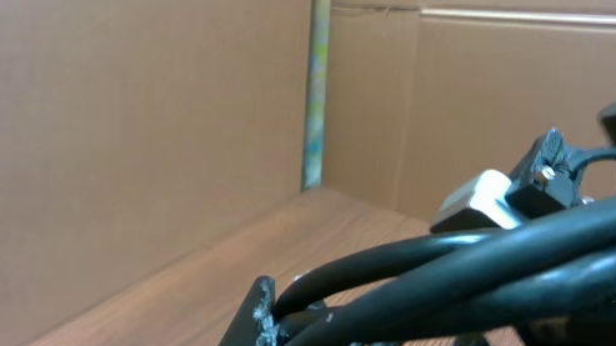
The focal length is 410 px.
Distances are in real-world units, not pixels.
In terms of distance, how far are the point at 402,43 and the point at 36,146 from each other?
0.660 metres

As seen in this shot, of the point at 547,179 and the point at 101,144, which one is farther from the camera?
the point at 101,144

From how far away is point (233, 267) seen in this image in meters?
0.734

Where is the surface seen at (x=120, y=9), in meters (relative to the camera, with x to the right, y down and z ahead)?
(-0.260, -0.227, 0.541)

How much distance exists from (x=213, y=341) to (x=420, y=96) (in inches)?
23.19

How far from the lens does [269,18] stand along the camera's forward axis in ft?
2.536

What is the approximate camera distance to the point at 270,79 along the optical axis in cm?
82.4

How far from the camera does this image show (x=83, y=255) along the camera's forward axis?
1.957ft

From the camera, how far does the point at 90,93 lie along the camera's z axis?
54.2 centimetres

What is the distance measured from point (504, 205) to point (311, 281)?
11.5 centimetres

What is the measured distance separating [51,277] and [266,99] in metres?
0.488

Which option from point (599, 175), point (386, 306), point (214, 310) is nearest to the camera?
point (386, 306)

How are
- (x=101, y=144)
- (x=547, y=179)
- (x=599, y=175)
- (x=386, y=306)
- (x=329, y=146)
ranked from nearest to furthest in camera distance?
(x=386, y=306), (x=547, y=179), (x=101, y=144), (x=599, y=175), (x=329, y=146)

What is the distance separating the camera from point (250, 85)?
2.567 feet

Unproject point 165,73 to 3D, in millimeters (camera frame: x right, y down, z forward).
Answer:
(-225, -158, 626)

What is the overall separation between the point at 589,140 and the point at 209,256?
2.248ft

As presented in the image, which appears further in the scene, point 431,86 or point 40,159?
point 431,86

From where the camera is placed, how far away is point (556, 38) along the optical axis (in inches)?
25.74

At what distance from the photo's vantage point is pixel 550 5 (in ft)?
2.116

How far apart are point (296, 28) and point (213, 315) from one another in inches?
22.85

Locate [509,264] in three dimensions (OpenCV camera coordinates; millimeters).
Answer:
(28, 13, 57)

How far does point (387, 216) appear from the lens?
3.025 ft

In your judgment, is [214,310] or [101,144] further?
[214,310]
